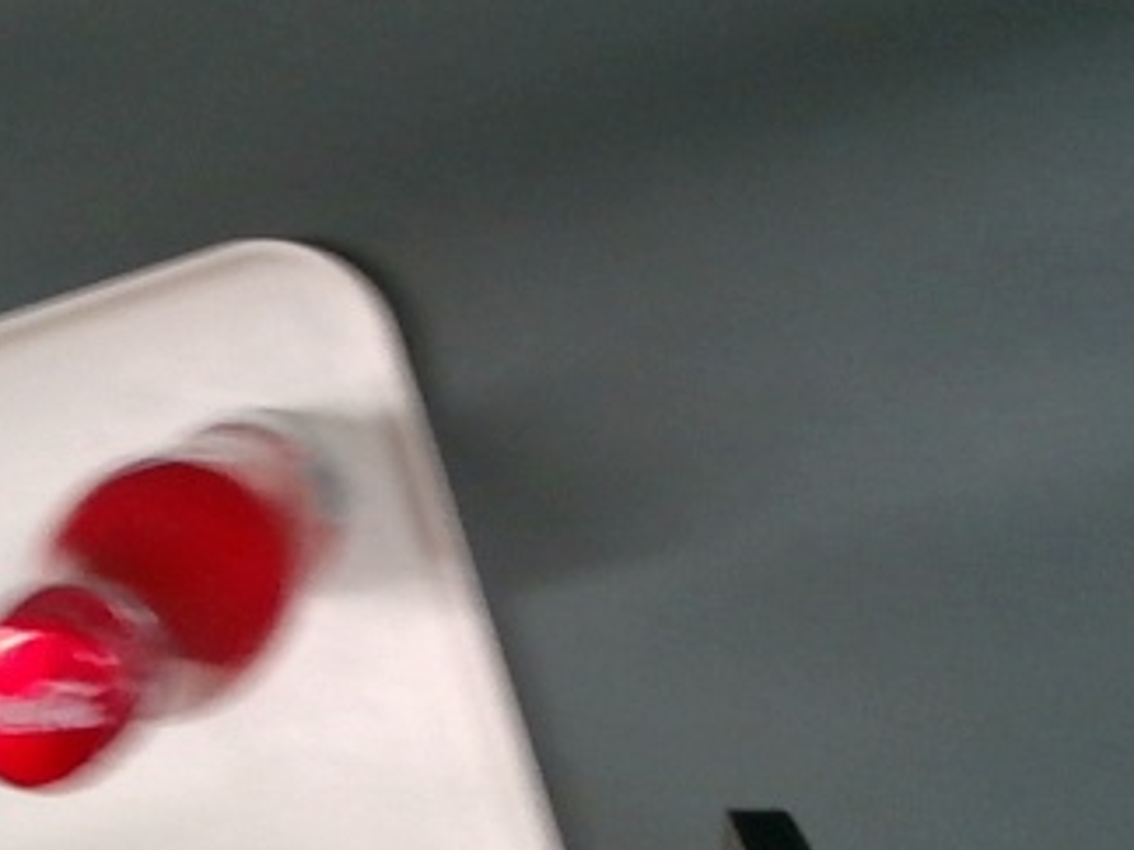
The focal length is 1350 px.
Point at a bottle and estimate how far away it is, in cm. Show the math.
Pixel: (180, 564)
Edges: (59, 517), (225, 683)
Span in the image = √((225 − 59)² + (683 − 517)²) = 235 px
Physical span ≈ 4.4 cm
Depth = focal length × physical span ÷ span in the image = 1350 × 4.4 ÷ 235 = 25.3 cm
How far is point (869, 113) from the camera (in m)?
0.35
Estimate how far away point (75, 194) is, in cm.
36.2
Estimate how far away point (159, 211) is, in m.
0.36
